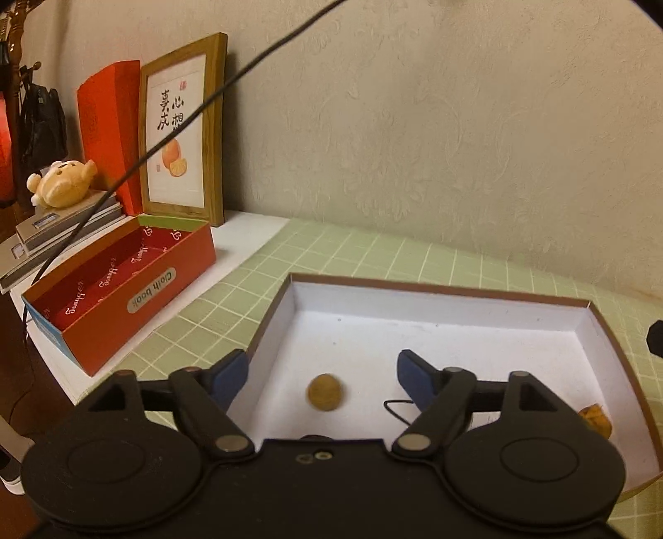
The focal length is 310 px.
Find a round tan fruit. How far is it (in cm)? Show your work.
Pixel: (325, 390)
Edge pixels: (312, 380), (338, 406)
Size in pixels = sqrt((338 - 312)^2 + (406 - 380)^2) = 37 px
True size: about 2.8 cm
Depth = focal length * true size / size in pixels = 310 * 2.8 / 37 = 23.5 cm
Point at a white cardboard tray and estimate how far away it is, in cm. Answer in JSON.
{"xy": [348, 328], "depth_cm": 29.2}
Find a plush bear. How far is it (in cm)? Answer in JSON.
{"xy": [72, 176], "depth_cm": 49.3}
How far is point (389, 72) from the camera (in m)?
0.347
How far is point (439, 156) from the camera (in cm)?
38.3
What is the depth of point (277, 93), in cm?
42.7
